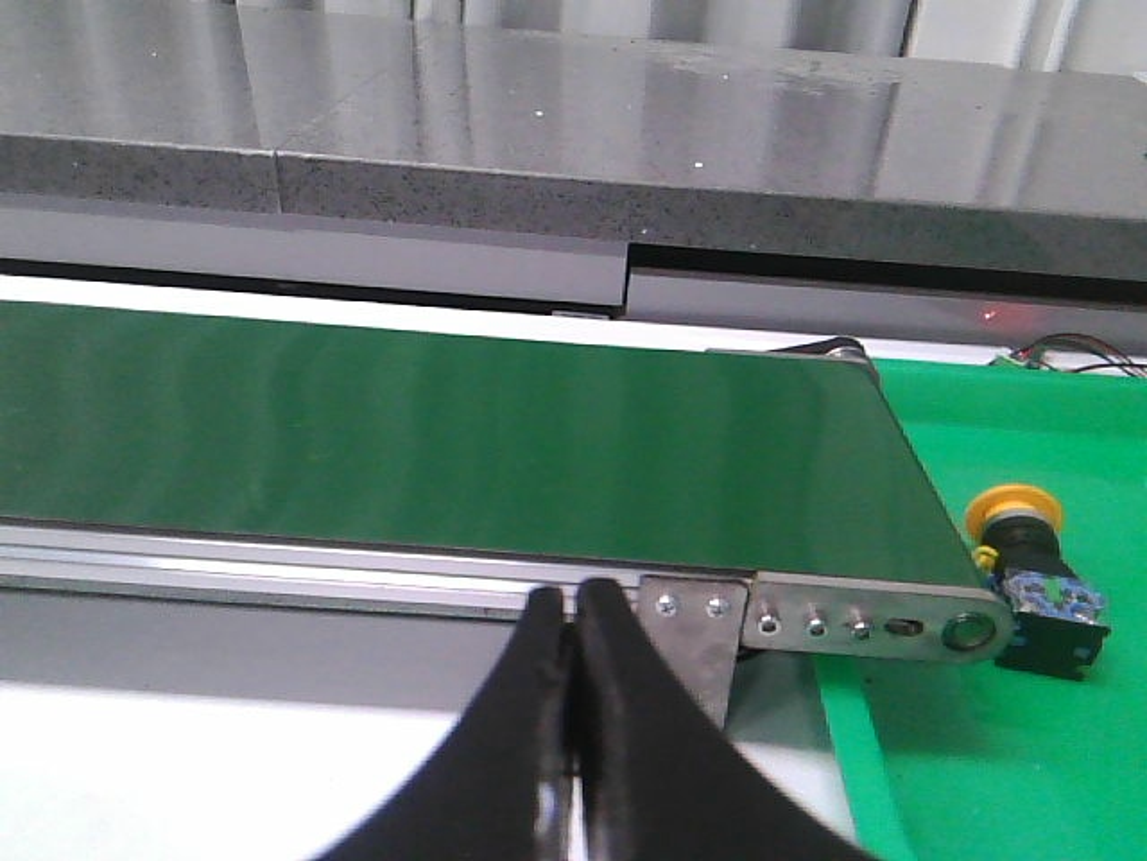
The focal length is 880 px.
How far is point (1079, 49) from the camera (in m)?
1.059
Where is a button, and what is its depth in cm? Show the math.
Position in the image: (1026, 571)
Edge pixels: (1015, 485), (1061, 677)
Apparent span = √((1061 − 1015)² + (677 − 485)²) = 197 px
True span ≈ 8.3 cm
Depth = focal length × true span ÷ apparent span = 880 × 8.3 ÷ 197 = 37.1 cm
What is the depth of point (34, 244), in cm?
57.4
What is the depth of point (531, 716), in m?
0.080
